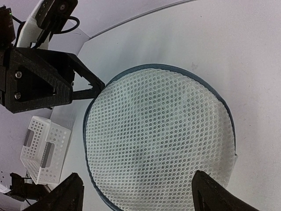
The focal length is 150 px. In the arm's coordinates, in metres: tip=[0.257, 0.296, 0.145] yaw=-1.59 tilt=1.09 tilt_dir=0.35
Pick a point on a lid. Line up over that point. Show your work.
Lid: at (158, 137)
Spot straight below the gripper: (166, 180)
Offset right in the picture ~ -0.002 m
Offset up in the picture ~ 0.042 m
Picture right, in the arm's axes = (cos(yaw), sin(yaw)) = (cos(-1.59), sin(-1.59)) = (-0.019, -1.000)
Picture up, in the arm's axes = (-sin(yaw), cos(yaw)) = (1.000, -0.019)
Move = offset right * picture right + offset up * picture up = -0.002 * (-0.019, -1.000) + 0.042 * (1.000, -0.019) = (0.042, 0.001) m
Goal = tip + move = (0.257, 0.296) + (0.042, 0.001) = (0.299, 0.297) m
Distance to move = sqrt(0.042**2 + 0.001**2) = 0.042 m
Lined up already (within 0.02 m)? 0.042 >= 0.02, so no
